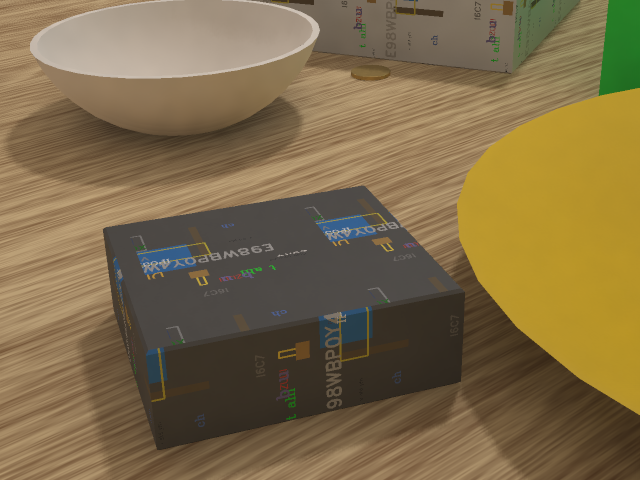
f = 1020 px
(1) i need the depth for the box at pixel (279, 313)
Use inches.
Solution: 9.6 inches.
(2) Which of pixel (234, 216) and the coin at pixel (370, 72) is at the greater distance from the camera?
Solution: The coin at pixel (370, 72).
(3) Please report how much more distance separates the camera from pixel (153, 62) than from pixel (276, 211). Use inches.
Solution: 7.4 inches.
(4) Out of the bowl at pixel (176, 51) and pixel (630, 220), which one is the farther away?
Solution: The bowl at pixel (176, 51).
(5) Where along the depth axis is pixel (379, 49), counting from the camera (inches)?
Solution: 20.2 inches.
(6) Work out which of pixel (141, 114) and pixel (323, 5) is closer to the camera.
Solution: Pixel (141, 114).
(7) What is the Euclidean distance between the coin at pixel (370, 72) and pixel (141, 114) (inches)?
Solution: 5.3 inches.
